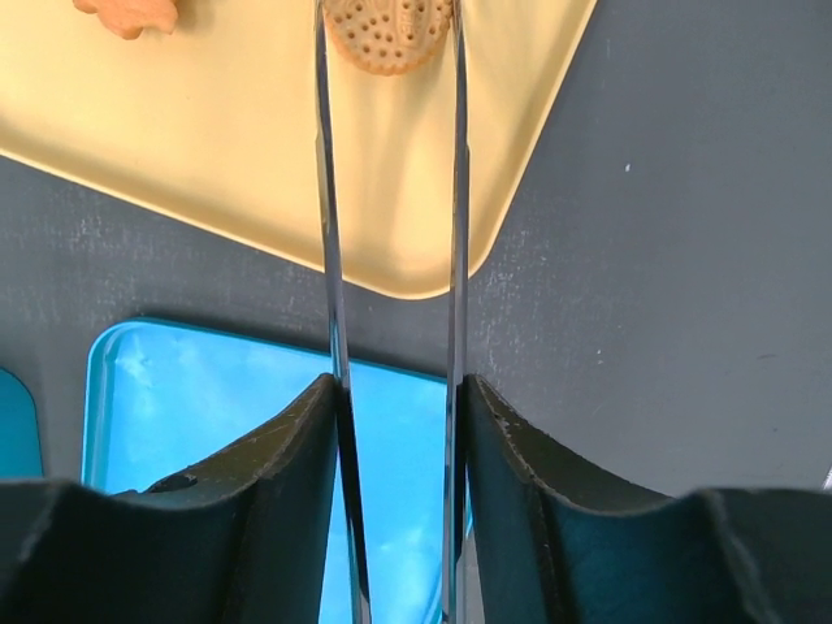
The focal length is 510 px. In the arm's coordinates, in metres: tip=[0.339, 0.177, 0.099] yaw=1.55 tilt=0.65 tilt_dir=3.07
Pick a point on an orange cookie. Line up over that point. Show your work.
Orange cookie: at (388, 38)
Spot straight below the gripper: (398, 320)
Gap right in the image ≈ -0.004 m
Gap up in the image ≈ 0.113 m
Image right, in the arm's axes = (cos(yaw), sin(yaw)) = (cos(1.55), sin(1.55)) = (0.021, 1.000)
Image up, in the arm's axes = (-sin(yaw), cos(yaw)) = (-1.000, 0.021)
Move = gap right × image right + gap up × image up = -0.004 × (0.021, 1.000) + 0.113 × (-1.000, 0.021) = (-0.113, -0.002) m
Target = tip + move = (0.339, 0.177) + (-0.113, -0.002) = (0.226, 0.175) m
Length of the move = √((-0.113)² + (-0.002)²) = 0.113 m
Lined up before moving (within 0.02 m)? 0.113 ≥ 0.02, so no
